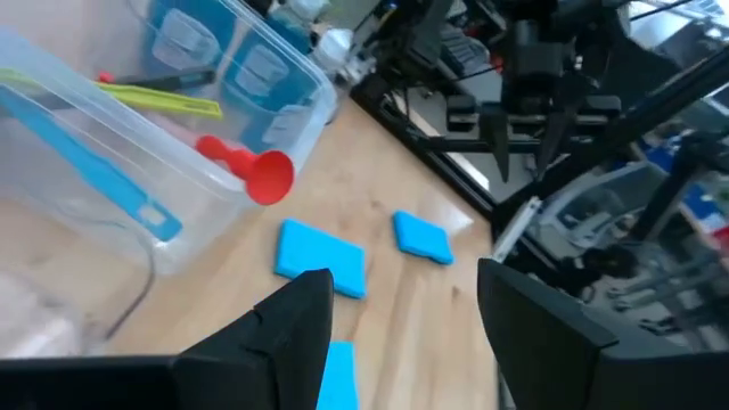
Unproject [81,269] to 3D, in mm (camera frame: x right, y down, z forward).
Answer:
(-202, 43, 258)

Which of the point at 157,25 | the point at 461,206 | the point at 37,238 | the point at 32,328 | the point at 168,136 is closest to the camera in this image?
the point at 168,136

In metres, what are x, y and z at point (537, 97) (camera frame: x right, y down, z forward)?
(0.188, -0.124, 0.407)

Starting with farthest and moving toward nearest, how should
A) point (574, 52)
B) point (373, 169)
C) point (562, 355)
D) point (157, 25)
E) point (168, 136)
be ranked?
point (373, 169) > point (574, 52) > point (157, 25) > point (168, 136) > point (562, 355)

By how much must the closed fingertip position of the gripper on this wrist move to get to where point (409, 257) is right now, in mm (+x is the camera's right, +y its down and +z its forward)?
(49, 50, 410)

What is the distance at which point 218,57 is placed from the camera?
1.186ft

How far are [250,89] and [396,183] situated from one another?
0.308 meters

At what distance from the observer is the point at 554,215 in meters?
2.368

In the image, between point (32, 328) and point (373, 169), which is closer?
point (32, 328)

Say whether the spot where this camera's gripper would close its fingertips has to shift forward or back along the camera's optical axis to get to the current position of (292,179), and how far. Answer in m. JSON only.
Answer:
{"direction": "forward", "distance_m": 0.093}

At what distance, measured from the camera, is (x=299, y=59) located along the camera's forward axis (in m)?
0.327

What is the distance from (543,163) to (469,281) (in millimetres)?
246

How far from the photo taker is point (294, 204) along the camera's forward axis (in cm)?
43.3

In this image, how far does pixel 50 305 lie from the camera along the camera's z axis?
0.236 m

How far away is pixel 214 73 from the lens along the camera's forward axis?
33.3 centimetres

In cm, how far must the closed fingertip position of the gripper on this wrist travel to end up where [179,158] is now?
13.6

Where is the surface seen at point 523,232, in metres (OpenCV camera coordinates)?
(0.340, 0.052, 0.802)

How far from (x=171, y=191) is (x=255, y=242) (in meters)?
0.146

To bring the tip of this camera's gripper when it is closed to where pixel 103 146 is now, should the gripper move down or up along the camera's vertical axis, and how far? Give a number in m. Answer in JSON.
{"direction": "up", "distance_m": 0.060}

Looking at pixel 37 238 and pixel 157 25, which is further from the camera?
pixel 157 25

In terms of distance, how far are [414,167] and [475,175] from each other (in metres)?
0.185

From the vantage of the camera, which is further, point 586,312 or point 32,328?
point 32,328

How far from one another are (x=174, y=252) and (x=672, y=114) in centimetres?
71.4

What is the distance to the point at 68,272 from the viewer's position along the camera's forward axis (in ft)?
0.828

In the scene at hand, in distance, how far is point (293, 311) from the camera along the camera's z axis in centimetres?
7.4

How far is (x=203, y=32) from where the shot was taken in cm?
35.1

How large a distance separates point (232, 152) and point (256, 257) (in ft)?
0.542
